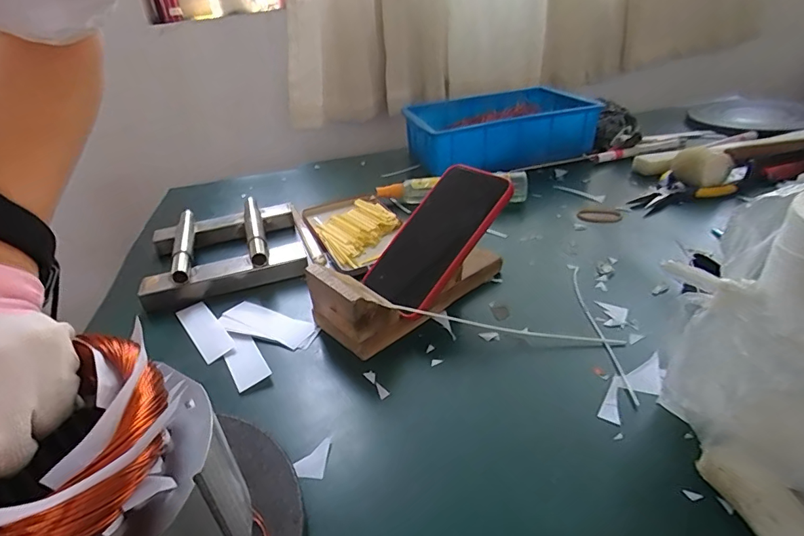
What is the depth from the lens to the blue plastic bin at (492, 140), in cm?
78.9
